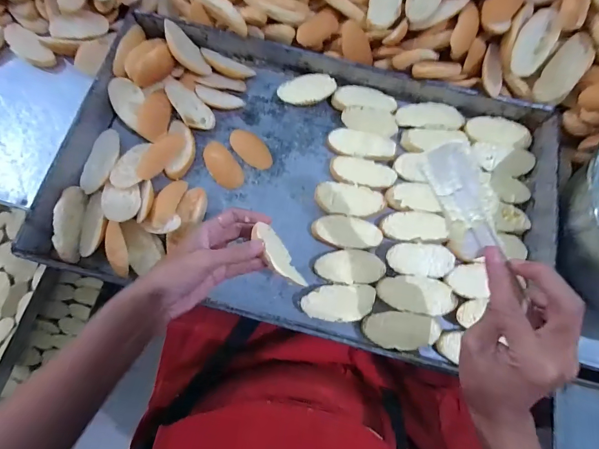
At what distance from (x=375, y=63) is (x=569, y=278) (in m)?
0.382

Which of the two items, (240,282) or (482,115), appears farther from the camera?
(482,115)

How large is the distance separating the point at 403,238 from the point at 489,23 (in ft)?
0.990

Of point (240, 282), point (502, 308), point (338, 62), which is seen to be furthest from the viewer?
point (338, 62)

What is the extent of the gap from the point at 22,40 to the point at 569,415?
3.281 ft

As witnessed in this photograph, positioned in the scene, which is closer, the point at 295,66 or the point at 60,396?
the point at 60,396

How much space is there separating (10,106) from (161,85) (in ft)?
0.728

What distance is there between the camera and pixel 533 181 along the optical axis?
44.4 centimetres

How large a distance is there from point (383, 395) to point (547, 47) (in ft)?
1.541

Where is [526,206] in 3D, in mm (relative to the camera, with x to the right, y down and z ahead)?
(311, -24, 443)

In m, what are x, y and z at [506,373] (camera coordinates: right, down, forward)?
(0.154, 0.111, 0.242)

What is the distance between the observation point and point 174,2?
18.31 inches

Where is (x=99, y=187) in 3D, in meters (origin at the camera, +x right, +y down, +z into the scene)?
(-0.262, -0.049, 0.429)

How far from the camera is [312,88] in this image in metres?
0.472

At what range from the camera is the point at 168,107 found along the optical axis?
1.496 ft

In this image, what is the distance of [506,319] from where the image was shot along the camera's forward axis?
246 millimetres

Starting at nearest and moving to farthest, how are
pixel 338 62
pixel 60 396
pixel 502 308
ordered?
pixel 502 308, pixel 60 396, pixel 338 62

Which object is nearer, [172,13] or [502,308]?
[502,308]

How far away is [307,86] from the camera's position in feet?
1.553

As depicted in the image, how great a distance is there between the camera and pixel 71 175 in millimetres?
420

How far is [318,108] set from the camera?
0.487 m

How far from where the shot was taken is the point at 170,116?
45.9 cm

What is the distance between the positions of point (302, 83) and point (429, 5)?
192mm
